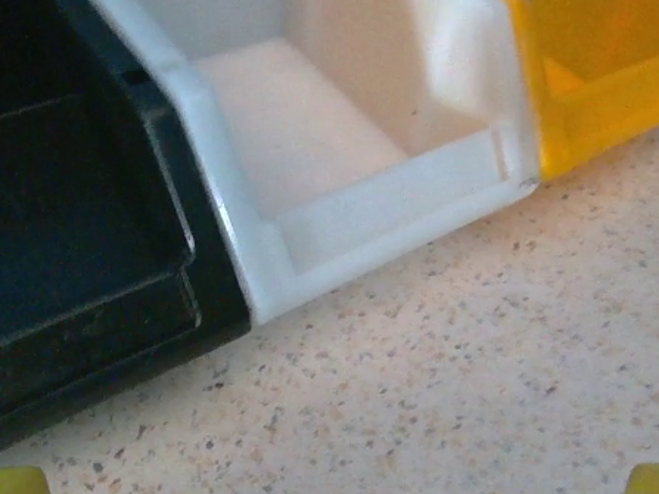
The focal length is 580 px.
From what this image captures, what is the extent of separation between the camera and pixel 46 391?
146mm

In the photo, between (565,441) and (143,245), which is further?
(143,245)

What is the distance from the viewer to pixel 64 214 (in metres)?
0.227

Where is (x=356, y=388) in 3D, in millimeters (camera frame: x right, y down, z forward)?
(9, 47, 189)

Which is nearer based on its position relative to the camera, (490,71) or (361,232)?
(361,232)

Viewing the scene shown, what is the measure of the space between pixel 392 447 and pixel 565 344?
7.7 cm

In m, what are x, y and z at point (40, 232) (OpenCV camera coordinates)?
(-0.111, -0.006, 0.221)

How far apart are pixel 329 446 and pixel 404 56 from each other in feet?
0.514

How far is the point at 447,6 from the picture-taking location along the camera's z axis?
0.690 feet

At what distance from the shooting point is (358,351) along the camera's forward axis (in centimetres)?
19.9

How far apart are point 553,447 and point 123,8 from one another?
19.2cm

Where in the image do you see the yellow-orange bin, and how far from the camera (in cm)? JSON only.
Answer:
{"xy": [619, 42], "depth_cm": 29.1}

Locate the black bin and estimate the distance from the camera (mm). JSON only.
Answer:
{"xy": [14, 216], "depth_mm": 224}

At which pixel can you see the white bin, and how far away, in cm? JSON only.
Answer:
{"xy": [341, 202], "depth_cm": 17.7}

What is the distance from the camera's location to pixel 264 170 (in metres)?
0.254

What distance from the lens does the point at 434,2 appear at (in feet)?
0.704

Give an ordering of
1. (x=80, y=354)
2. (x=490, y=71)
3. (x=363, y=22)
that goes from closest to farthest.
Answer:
(x=80, y=354)
(x=490, y=71)
(x=363, y=22)

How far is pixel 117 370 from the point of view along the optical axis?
0.507 feet

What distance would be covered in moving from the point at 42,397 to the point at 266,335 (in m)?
0.076

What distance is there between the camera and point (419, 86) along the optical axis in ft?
0.783
